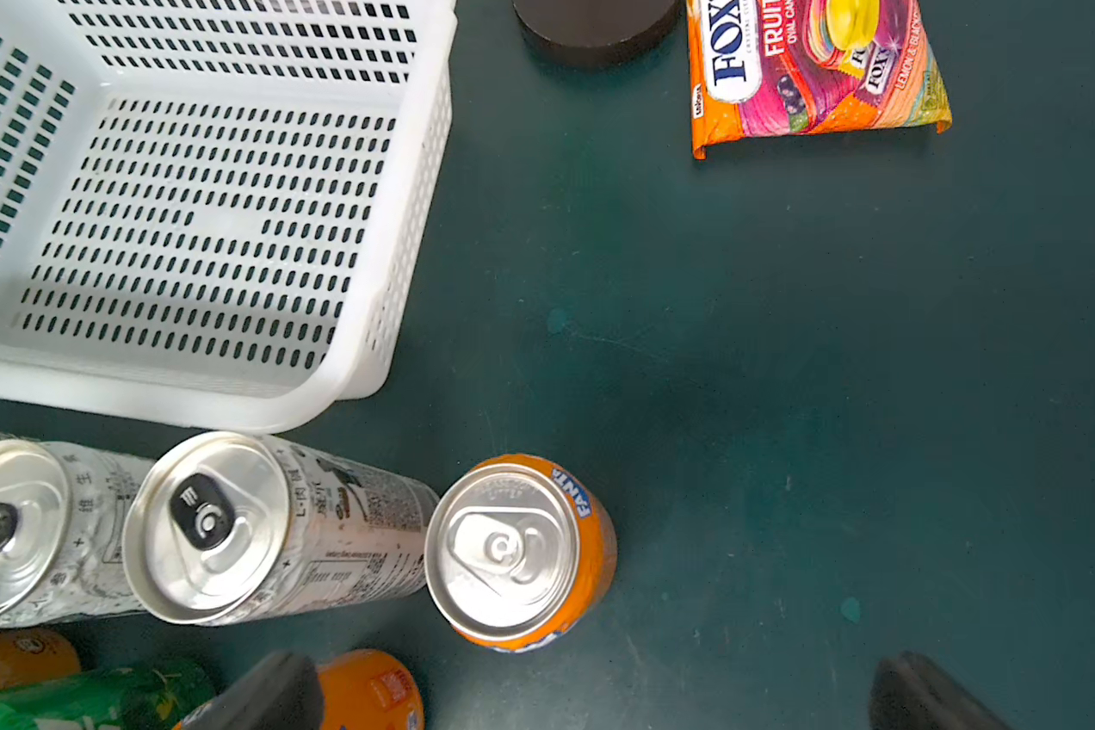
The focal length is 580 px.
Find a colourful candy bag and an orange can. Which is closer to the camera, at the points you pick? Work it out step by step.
Colourful candy bag: pixel (810, 58), depth ≈ 35.4 cm
Orange can: pixel (523, 541), depth ≈ 20.6 cm
Compare the depths: 20.6 < 35.4
Closer to the camera: orange can
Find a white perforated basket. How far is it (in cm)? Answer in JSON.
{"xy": [87, 190], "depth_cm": 41.2}
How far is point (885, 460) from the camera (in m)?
0.311
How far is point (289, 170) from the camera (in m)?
0.402
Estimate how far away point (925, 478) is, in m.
0.306
